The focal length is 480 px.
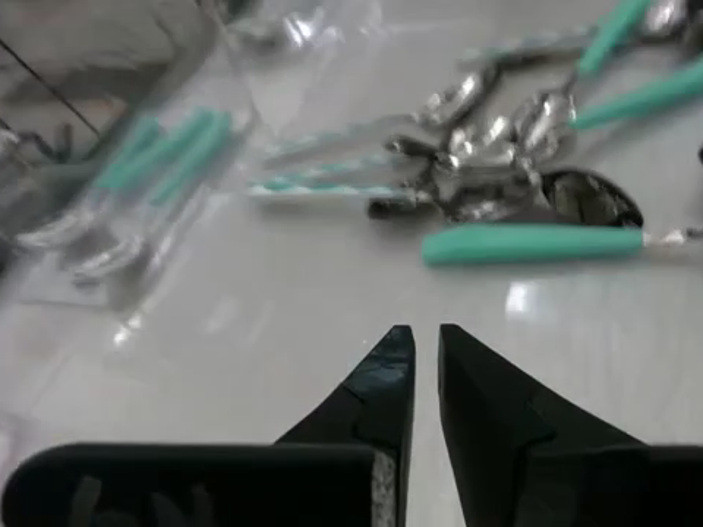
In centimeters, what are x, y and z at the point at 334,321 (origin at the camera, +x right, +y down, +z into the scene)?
(-0.9, 3.2, 26.7)

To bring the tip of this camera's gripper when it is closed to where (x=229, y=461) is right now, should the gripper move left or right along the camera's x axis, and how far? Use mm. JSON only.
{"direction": "left", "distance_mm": 24}

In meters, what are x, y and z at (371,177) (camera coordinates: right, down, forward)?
(0.014, -0.060, 0.334)

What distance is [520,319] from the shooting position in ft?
0.756

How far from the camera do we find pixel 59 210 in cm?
43.3

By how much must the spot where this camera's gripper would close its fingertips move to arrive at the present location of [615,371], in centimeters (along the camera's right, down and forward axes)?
(10.0, 2.7, 9.2)

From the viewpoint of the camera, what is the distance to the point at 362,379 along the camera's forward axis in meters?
0.075

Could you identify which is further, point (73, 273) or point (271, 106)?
point (271, 106)

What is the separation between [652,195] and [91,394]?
34.4 centimetres

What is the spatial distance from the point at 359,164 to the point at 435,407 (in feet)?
0.617

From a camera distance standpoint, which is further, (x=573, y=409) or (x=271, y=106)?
(x=271, y=106)

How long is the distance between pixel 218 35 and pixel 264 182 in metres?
0.321

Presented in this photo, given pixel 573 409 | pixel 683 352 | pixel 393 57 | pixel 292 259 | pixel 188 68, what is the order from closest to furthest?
pixel 573 409, pixel 683 352, pixel 292 259, pixel 393 57, pixel 188 68

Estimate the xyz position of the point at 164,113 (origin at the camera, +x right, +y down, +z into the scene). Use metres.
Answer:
(-0.194, -0.157, 0.503)

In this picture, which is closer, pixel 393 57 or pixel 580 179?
pixel 580 179

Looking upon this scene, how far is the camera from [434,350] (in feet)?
0.773

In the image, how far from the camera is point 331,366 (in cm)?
24.9

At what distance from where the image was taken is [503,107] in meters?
0.340

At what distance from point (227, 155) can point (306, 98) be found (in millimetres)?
90

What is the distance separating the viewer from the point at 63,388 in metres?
0.300

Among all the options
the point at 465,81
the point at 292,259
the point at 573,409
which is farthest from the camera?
the point at 465,81

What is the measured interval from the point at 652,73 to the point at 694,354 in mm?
214

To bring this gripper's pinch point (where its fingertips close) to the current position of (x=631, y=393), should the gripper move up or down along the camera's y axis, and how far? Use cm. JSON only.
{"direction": "down", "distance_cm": 3.5}

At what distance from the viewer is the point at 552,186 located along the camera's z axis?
0.852 ft

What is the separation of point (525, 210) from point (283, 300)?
150mm

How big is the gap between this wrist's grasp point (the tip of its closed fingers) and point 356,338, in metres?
0.148

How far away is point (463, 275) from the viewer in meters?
0.258
